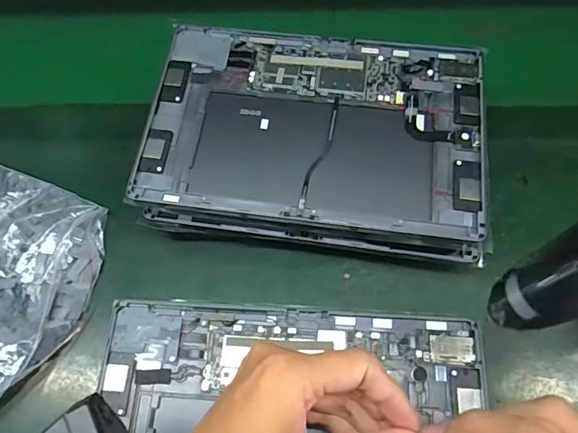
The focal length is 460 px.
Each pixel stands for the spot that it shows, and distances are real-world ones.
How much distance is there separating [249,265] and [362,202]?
103mm

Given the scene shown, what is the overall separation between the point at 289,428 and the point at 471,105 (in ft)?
0.90

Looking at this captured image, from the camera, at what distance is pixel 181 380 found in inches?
12.43

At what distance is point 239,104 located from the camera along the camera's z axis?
0.37 m

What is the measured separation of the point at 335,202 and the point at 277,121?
0.271ft

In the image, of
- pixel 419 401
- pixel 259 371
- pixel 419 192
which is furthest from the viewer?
pixel 419 192

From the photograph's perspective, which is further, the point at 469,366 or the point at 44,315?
the point at 44,315

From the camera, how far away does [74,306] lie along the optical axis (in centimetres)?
36.4

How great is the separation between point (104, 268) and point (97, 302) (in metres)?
0.03

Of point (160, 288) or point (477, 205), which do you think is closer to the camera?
point (477, 205)

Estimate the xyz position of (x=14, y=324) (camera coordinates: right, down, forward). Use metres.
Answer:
(-0.207, 0.082, 0.346)

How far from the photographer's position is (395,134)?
0.36 m

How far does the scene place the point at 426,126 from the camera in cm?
35.7

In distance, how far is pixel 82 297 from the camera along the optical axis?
14.47 inches

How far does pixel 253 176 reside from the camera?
13.68 inches

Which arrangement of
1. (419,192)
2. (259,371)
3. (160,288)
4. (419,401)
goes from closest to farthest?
(259,371) < (419,401) < (419,192) < (160,288)

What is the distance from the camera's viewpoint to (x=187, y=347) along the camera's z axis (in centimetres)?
32.4

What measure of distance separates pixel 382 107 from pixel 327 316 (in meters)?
0.17

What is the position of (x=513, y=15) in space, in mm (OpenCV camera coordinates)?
(228, -204, 475)

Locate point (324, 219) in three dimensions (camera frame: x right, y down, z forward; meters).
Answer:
(0.025, 0.002, 0.328)

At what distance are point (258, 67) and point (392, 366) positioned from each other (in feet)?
0.83

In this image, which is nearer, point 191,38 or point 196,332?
point 196,332

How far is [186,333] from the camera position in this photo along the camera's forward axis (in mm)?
327
